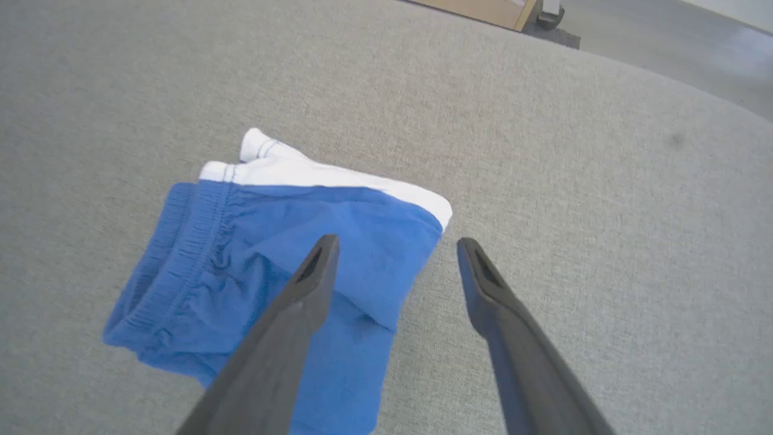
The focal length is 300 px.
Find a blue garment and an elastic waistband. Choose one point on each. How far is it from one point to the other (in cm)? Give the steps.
Blue garment: at (240, 228), depth ≈ 17.4 cm
Elastic waistband: at (189, 227), depth ≈ 16.7 cm
Offset across the image ≈ 2.6 cm
Depth offset = 17.4 − 16.7 = 0.7 cm
Straight-line distance = √(offset across the image² + depth offset²) = √(2.6² + 0.7²) = 2.7 cm
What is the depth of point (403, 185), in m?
0.191
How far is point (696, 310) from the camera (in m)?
0.208
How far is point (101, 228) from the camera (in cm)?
20.1
